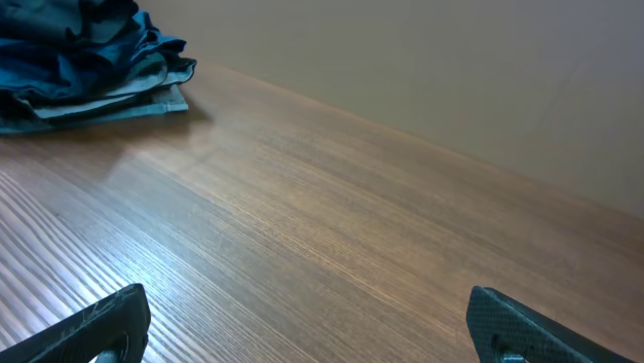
How far from the camera would you say the spot at (408, 144) is?
A) 180 millimeters B) 397 millimeters C) 588 millimeters D) 267 millimeters
C) 588 millimeters
Estimate the distance that separates the spot at (487, 293) and the spot at (408, 144).
A) 520 millimeters B) 263 millimeters
A) 520 millimeters
depth from camera for the spot at (594, 60)
A) 452 millimeters B) 754 millimeters C) 271 millimeters D) 1258 millimeters
A) 452 millimeters
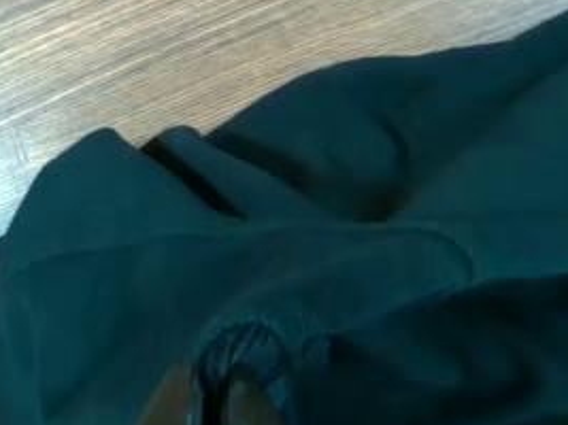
How far from the camera would you say the spot at (45, 62) is?
A) 159 millimeters B) 310 millimeters C) 82 millimeters
B) 310 millimeters
Estimate the distance that separates the spot at (537, 362) and the spot at (45, 83).
A) 84 millimeters B) 143 millimeters C) 245 millimeters D) 49 millimeters
C) 245 millimeters
depth from camera for the spot at (277, 7)
A) 319 millimeters B) 676 millimeters
A) 319 millimeters
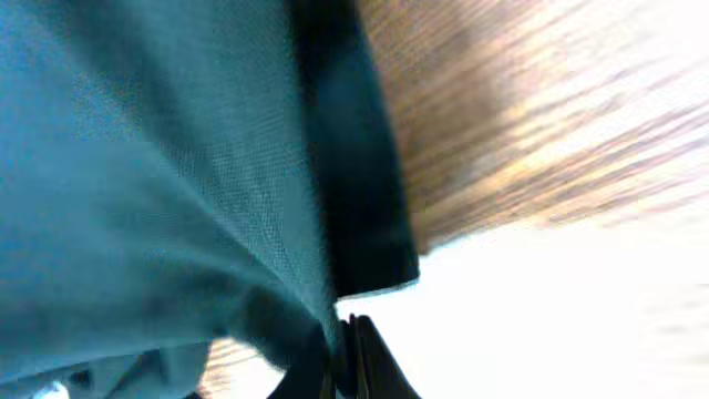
How far from the camera would you say the spot at (343, 169) is?
A) 94 millimeters B) 203 millimeters C) 438 millimeters
A) 94 millimeters
Estimate the distance that separates the spot at (678, 261) and the spot at (704, 286).
7 millimeters
depth from camera for the spot at (657, 151)
A) 33 millimeters B) 61 millimeters
B) 61 millimeters
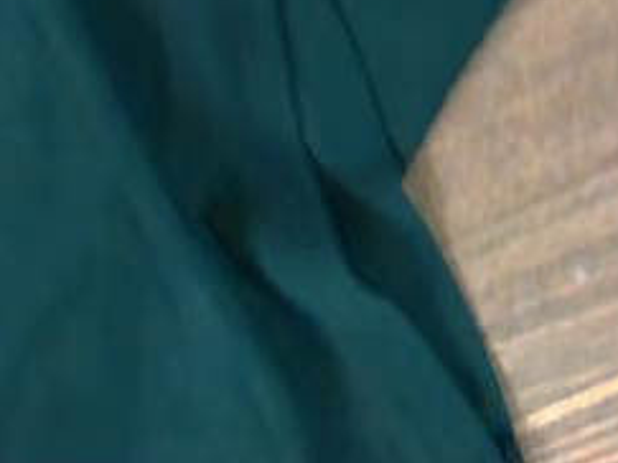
How far from the camera would you say the spot at (306, 293) is?
A) 232 millimeters B) 125 millimeters
A) 232 millimeters
Estimate the distance that separates the spot at (306, 293) and the spot at (456, 354).
A) 42 millimeters B) 27 millimeters
A) 42 millimeters
depth from camera for the spot at (314, 52)
A) 124 millimeters B) 37 millimeters C) 227 millimeters D) 68 millimeters
C) 227 millimeters
